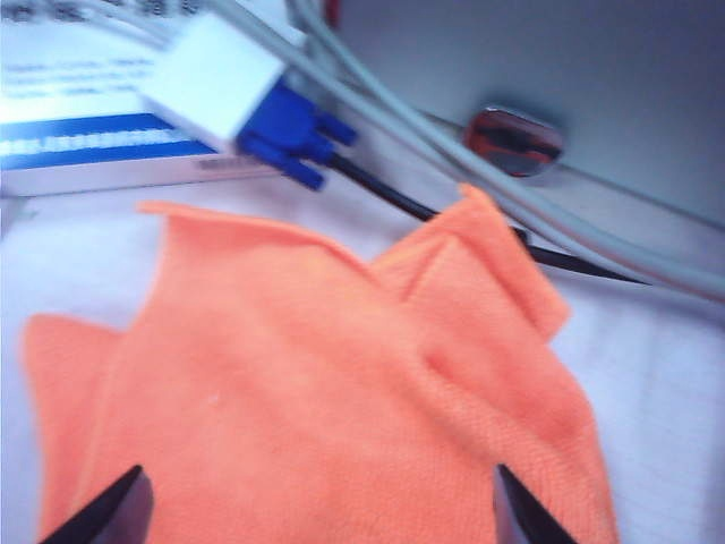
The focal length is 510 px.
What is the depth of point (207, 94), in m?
0.20
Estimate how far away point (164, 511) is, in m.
0.17
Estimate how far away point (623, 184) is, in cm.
24.1
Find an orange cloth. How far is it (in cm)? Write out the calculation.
Location: (330, 397)
Opposite edges: (24, 364), (562, 364)
Size in the image = 562 - 24 = 538 px
Physical size ~ 18.7 cm
Depth = focal length * physical size / size in the image = 510 * 18.7 / 538 = 17.7 cm
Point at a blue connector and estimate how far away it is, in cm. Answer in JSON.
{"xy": [288, 134], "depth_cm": 19.9}
